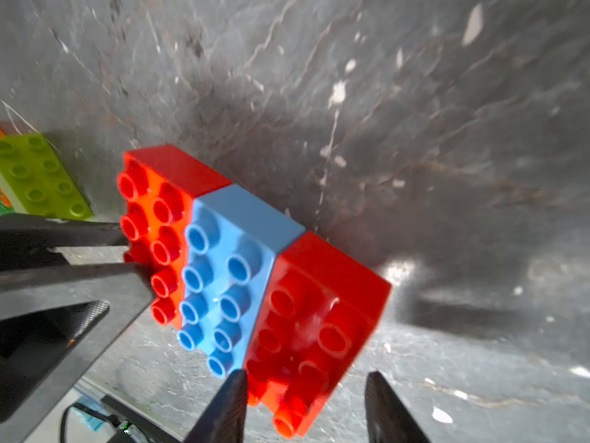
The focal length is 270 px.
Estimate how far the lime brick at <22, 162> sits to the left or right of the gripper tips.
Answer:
7.5 in left
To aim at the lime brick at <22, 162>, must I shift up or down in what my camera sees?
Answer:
up
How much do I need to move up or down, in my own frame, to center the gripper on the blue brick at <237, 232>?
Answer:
2.0 in up
